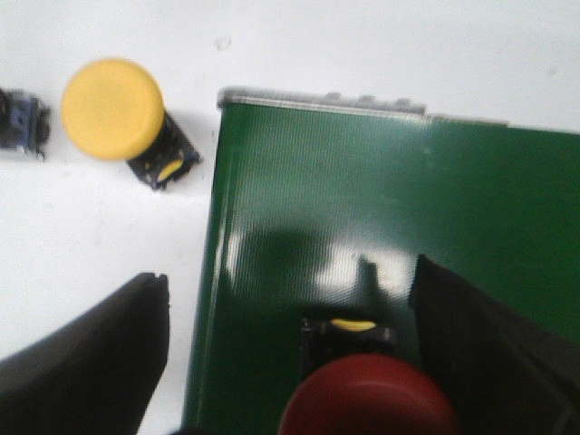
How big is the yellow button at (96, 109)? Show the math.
Real size ~ 3.8 cm
Edge pixels: (61, 109), (163, 109)
Size in pixels = 163 - 61 = 102 px
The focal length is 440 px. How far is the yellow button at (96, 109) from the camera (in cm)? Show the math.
Distance from the camera = focal length * real size / size in pixels = 440 * 3.8 / 102 = 16.4 cm
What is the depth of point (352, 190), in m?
0.171
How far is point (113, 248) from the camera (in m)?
0.238
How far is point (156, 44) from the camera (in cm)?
25.1
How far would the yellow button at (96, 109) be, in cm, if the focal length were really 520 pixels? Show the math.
Distance from the camera = focal length * real size / size in pixels = 520 * 3.8 / 102 = 19.4 cm
